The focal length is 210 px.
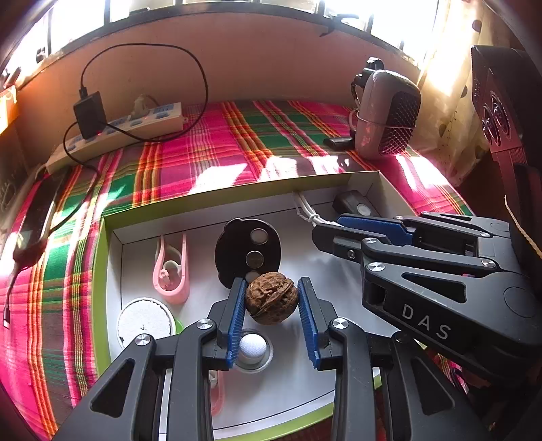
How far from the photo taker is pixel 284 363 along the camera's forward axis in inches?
4.20

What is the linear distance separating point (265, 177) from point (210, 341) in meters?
0.167

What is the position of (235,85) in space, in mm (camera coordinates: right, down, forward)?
(-69, -285, 337)

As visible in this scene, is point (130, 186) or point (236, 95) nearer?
point (130, 186)

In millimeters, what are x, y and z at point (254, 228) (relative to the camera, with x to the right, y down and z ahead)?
(-10, -1, 129)

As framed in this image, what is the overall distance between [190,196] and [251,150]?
135mm

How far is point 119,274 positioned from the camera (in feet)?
0.396

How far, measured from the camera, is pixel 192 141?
0.798 feet

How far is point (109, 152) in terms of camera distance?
223 millimetres

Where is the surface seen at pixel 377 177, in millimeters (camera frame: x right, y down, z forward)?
(105, -52, 183)

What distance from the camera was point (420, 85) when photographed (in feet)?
1.356

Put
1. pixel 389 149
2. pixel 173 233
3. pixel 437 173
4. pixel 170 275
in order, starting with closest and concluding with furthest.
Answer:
pixel 170 275, pixel 173 233, pixel 389 149, pixel 437 173

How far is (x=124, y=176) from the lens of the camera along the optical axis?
0.191 metres

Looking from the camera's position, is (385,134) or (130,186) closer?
(130,186)

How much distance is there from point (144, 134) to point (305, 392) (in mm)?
338

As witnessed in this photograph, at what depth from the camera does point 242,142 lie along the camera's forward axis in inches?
9.88

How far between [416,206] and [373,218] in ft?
0.482

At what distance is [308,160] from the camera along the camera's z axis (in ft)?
0.761

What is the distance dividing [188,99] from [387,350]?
44.5 centimetres

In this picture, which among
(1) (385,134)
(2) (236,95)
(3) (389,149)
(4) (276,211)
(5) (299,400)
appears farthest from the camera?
(2) (236,95)

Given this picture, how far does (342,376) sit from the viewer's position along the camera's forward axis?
2.09 inches

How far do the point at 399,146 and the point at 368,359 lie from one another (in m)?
0.303

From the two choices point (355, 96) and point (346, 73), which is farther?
point (346, 73)
